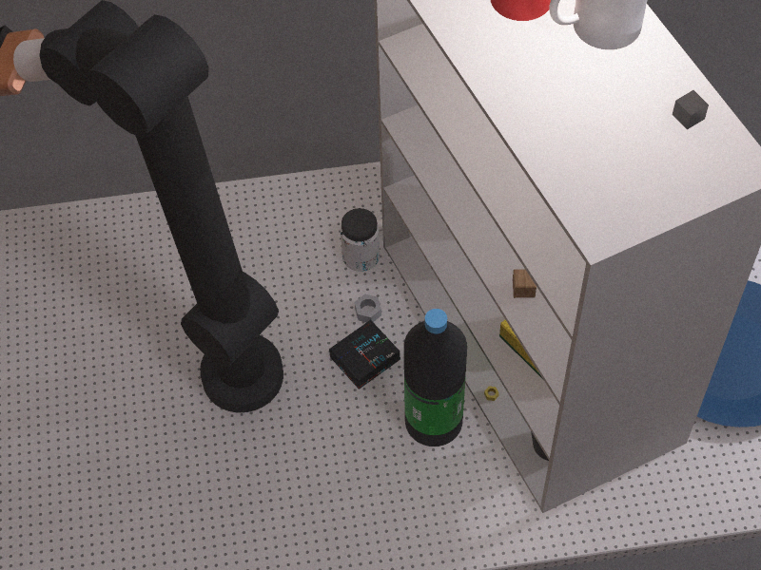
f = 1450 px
What would you say the width of the box at pixel 364,354 is?
A. 0.04 metres B. 0.09 metres
B.
For a two-finger grasp, how wide is the jar at pixel 360,239?
A. 0.06 metres B. 0.09 metres
A.
Which sits closer to the camera, the nut at pixel 367,302 or the bottle at pixel 435,380, in this frame?
A. the nut B. the bottle
B.
